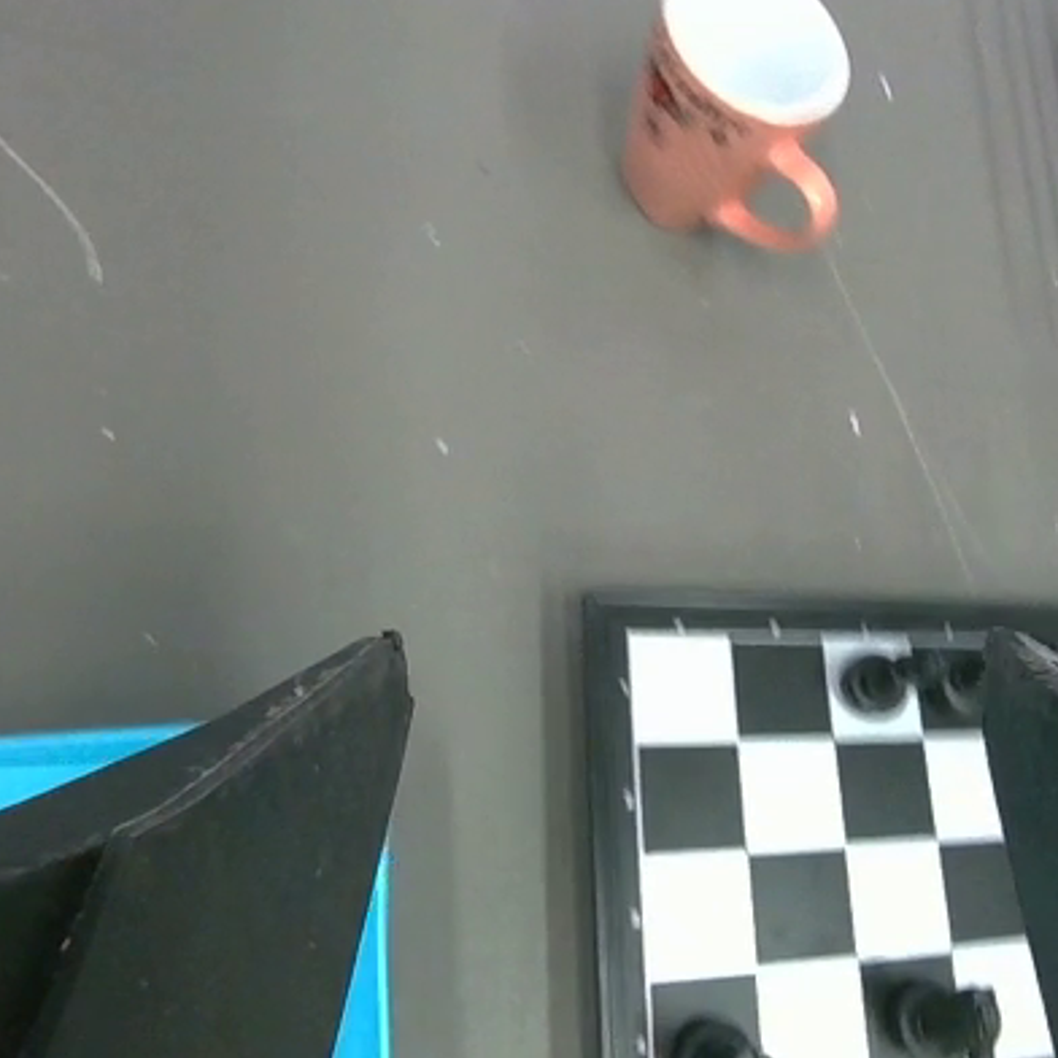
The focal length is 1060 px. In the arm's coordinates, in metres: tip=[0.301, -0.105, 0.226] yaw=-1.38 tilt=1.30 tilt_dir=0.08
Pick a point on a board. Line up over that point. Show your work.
Board: pixel (797, 854)
Where the gripper would land: (455, 834)
Error right in the image: about 0.107 m
Error up in the image: about -0.003 m
Image right, in the arm's axes = (cos(yaw), sin(yaw)) = (cos(-1.38), sin(-1.38)) = (0.190, -0.982)
Image up, in the arm's axes = (-sin(yaw), cos(yaw)) = (0.982, 0.190)
Move = error right * image right + error up * image up = 0.107 * (0.190, -0.982) + (-0.003) * (0.982, 0.190) = (0.017, -0.106) m
Target = tip + move = (0.301, -0.105) + (0.017, -0.106) = (0.318, -0.211) m
Length of the move = sqrt(0.017^2 + (-0.106)^2) = 0.107 m
Lined up before moving (within 0.02 m)? 0.107 >= 0.02, so no
